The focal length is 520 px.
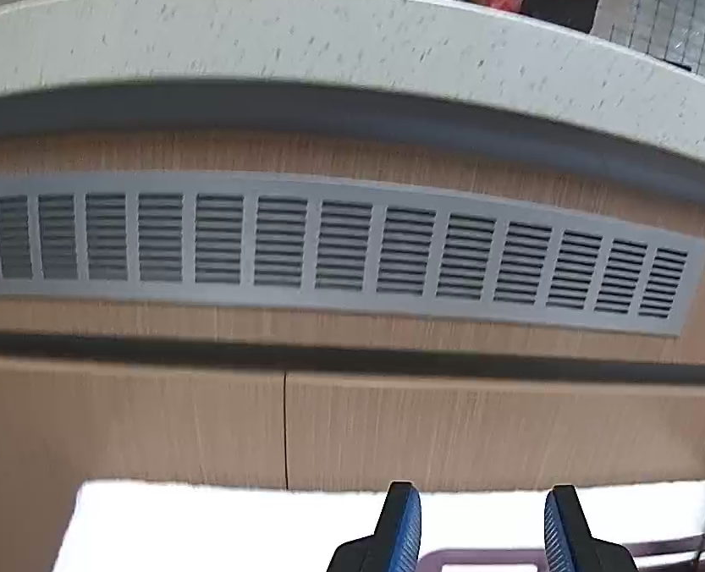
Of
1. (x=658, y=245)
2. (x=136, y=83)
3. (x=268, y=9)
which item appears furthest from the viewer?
(x=658, y=245)

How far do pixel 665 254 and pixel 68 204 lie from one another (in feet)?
1.306

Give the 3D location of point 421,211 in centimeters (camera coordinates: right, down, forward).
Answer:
(4.0, -4.4, 30.4)

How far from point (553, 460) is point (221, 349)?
0.270 m

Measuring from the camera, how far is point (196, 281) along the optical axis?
1.028ft

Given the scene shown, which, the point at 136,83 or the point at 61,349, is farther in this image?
the point at 61,349

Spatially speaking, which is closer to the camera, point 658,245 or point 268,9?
point 268,9

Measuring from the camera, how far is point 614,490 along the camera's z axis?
1.240ft

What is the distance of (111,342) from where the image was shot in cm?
33.8

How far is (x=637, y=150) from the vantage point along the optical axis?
28.9 cm

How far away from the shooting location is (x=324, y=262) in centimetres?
31.3

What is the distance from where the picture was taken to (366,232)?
0.307 m

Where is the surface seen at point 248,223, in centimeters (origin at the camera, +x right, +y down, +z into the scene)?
(-6.2, -3.7, 30.2)

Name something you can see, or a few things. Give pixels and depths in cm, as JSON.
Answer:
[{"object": "mauve utensil holder", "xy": [477, 563], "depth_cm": 19.2}, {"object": "speckled counter", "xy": [308, 51], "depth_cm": 24.7}, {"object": "white cloth", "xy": [181, 550], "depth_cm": 30.2}, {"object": "grey vent", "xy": [308, 250], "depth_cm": 30.9}]

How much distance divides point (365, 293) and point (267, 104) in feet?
0.420

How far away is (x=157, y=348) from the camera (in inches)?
13.51

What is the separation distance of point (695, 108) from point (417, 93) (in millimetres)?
170

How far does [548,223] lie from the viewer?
0.307m
